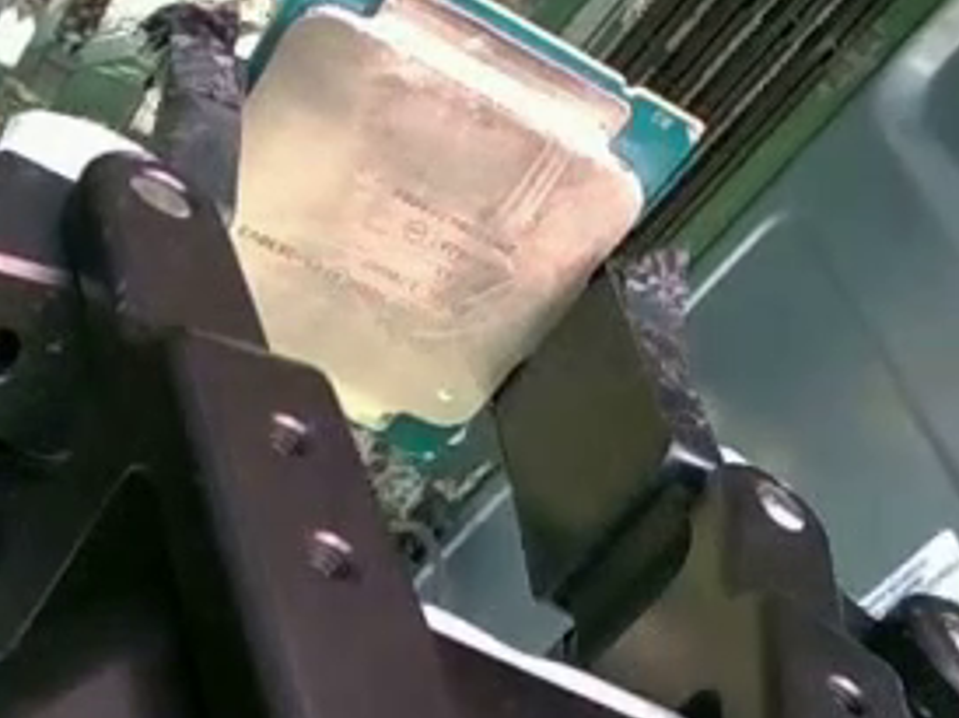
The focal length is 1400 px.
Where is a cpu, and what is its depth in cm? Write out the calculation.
Location: (446, 166)
Edge pixels: (243, 102), (572, 295)
Apparent span = √((572 - 243)² + (295 - 102)²) = 381 px
Physical span ≈ 4.1 cm
Distance from the camera = focal length × physical span / apparent span = 1400 × 4.1 / 381 = 15.1 cm
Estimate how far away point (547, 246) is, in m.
0.146
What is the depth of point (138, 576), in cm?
8.5
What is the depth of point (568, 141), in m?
0.140
